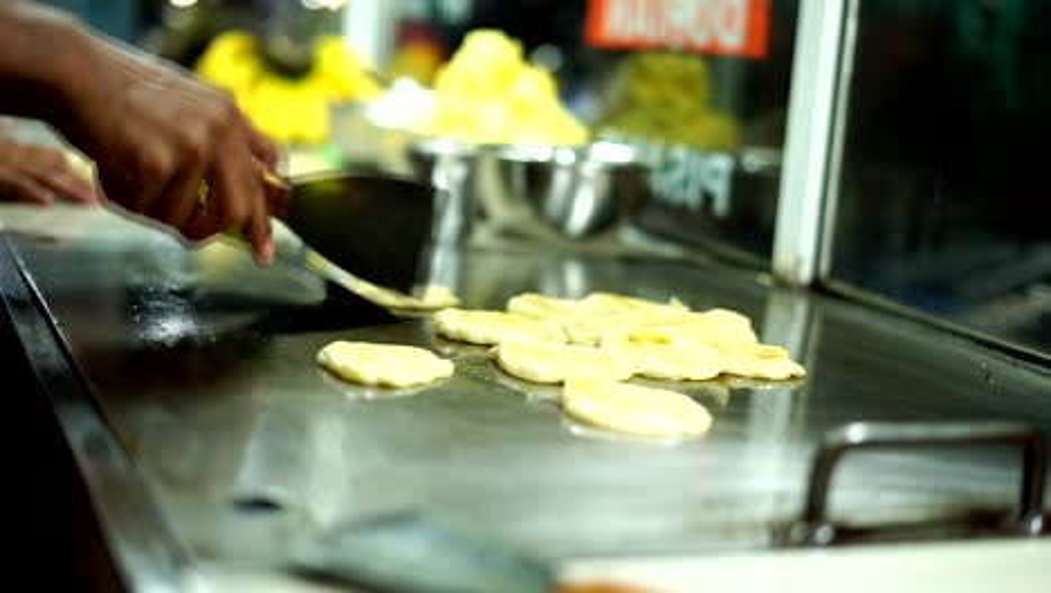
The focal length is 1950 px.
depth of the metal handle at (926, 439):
0.94 m
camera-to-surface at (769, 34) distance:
1.79 m
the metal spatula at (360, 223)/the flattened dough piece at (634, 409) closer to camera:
the flattened dough piece
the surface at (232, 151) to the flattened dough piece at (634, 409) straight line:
0.30 m
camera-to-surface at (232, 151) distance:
1.20 m
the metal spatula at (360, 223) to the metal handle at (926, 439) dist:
0.55 m
